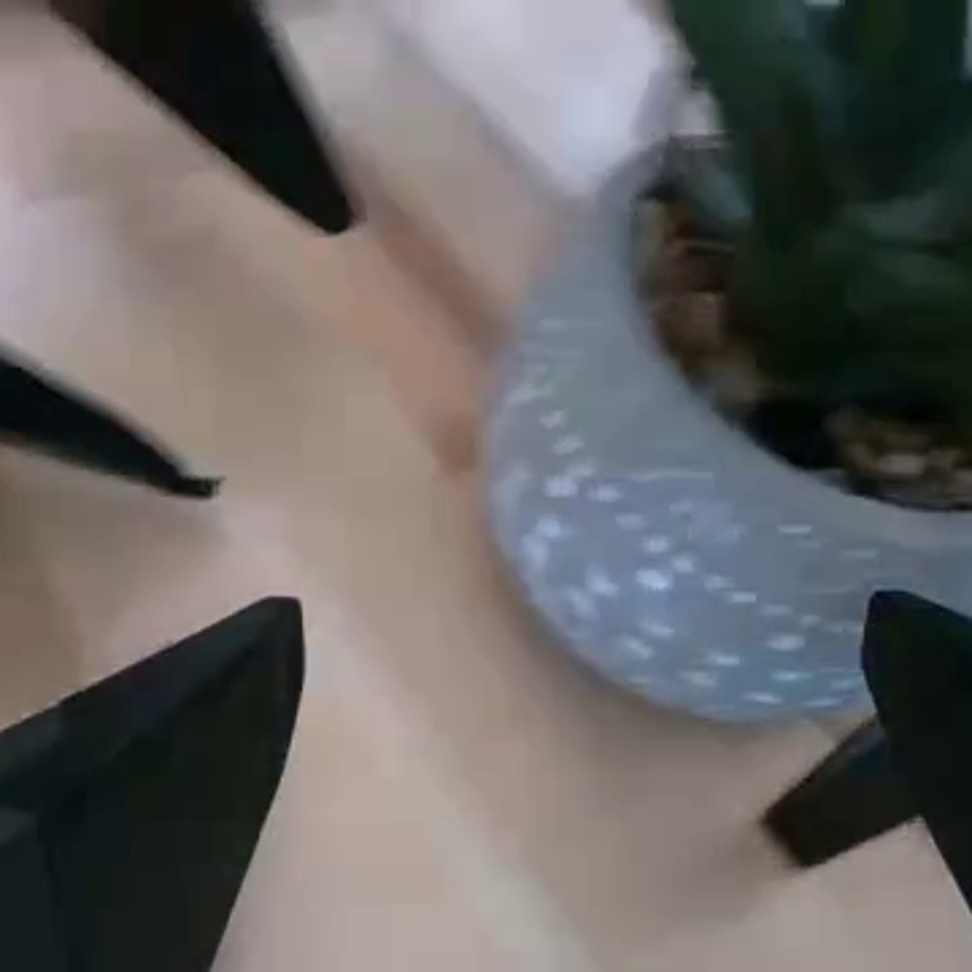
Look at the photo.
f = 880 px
Moving the green succulent @ (x=946, y=279) over to the small grey dotted plant pot @ (x=700, y=562) requires a horizontal shift in the frame to the left.
Sliding the small grey dotted plant pot @ (x=700, y=562) over to the green succulent @ (x=946, y=279) would move it in the image in this vertical direction: up.
